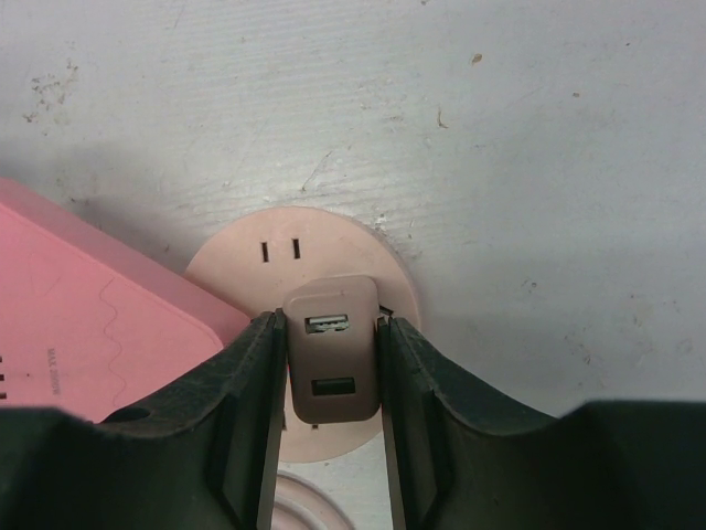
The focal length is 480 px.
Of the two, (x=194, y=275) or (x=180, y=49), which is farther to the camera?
(x=180, y=49)

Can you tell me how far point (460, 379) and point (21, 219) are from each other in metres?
0.15

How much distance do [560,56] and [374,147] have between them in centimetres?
8.4

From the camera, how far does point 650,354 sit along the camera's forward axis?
192mm

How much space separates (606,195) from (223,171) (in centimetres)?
16.4

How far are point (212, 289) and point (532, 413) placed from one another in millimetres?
142

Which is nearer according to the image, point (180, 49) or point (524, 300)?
point (524, 300)

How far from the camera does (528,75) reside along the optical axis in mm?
197

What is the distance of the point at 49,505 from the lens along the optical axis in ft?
0.11

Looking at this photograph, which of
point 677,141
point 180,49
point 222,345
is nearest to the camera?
point 222,345

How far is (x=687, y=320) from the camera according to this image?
190 millimetres

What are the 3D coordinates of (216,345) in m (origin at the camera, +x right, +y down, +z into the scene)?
(-0.044, 0.026, 0.152)

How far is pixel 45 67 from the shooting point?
0.756 ft

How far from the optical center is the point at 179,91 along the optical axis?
220 mm

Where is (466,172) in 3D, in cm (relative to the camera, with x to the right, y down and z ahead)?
(4.7, -3.9, 20.2)

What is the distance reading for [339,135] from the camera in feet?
0.69

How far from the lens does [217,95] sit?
217mm
